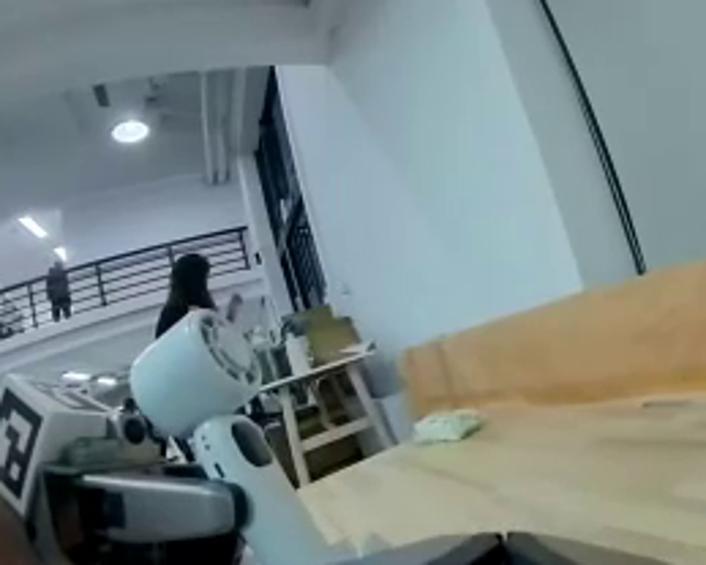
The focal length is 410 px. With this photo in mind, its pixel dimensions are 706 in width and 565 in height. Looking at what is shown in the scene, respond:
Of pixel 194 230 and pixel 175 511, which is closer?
pixel 175 511

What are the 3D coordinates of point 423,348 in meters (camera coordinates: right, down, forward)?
(0.285, 0.270, 1.699)

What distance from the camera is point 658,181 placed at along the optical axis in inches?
34.04

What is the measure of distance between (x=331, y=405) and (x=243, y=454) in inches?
94.97

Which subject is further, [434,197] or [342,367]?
[342,367]

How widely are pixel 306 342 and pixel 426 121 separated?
1.19 metres

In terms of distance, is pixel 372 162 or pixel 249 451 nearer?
pixel 249 451

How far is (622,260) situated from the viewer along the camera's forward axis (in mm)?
961

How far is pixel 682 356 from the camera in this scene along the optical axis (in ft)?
2.02

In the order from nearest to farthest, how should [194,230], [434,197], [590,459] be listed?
[590,459] < [434,197] < [194,230]

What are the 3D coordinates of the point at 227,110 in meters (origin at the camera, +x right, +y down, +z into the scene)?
(-1.863, -2.417, 6.103)

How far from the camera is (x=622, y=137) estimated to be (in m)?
0.95

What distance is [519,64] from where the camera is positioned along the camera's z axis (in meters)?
1.05

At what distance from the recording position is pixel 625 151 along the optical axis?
0.95m

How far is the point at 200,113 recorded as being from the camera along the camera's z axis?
6330 mm

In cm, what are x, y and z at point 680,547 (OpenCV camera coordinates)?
(29.2, 25.4, 25.4)

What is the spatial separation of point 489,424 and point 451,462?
9.71 inches

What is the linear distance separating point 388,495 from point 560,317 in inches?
23.56

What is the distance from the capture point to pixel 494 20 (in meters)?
1.08

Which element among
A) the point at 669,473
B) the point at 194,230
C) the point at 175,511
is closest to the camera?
the point at 175,511

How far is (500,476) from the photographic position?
2.108ft

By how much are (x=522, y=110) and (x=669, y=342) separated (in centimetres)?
71.9

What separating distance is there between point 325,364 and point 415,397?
0.47 m
